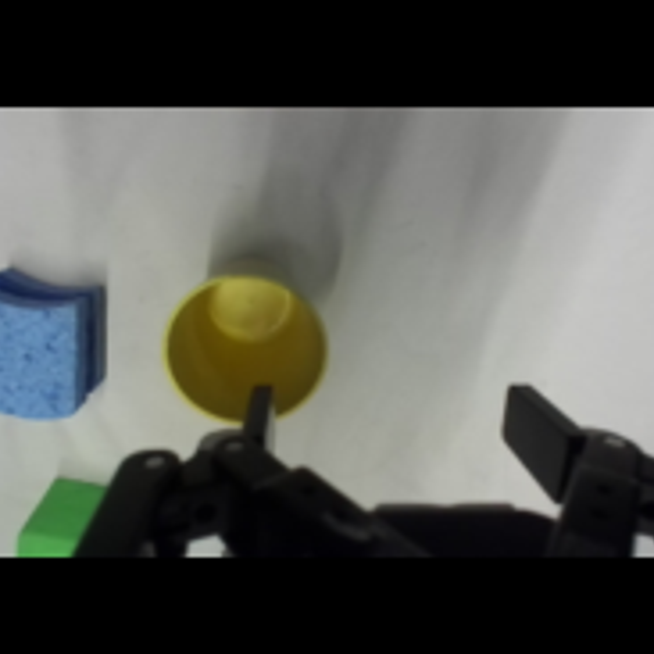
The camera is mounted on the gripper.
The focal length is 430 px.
Input: What's the range from the camera to the yellow cup at 248,352? Give it in cm. Just the number.
Output: 27.4
Input: How far does the blue block at 37,344 lie from the point of view of this shot? Give it in cm. Just the number.
Output: 23.1
Input: If I'm looking through this camera, how far away is the green block at 62,519? Give it in cm. Just the number.
Output: 27.8
Input: Measure how much further back the spot at pixel 330,377 is relative to the spot at pixel 276,137. Give it in cm. Just the number.
Output: 5.3
Input: Find the real distance, not the image one, between the spot at pixel 276,137 and the spot at pixel 58,430. Give it in cm. Just the number.
Output: 24.3
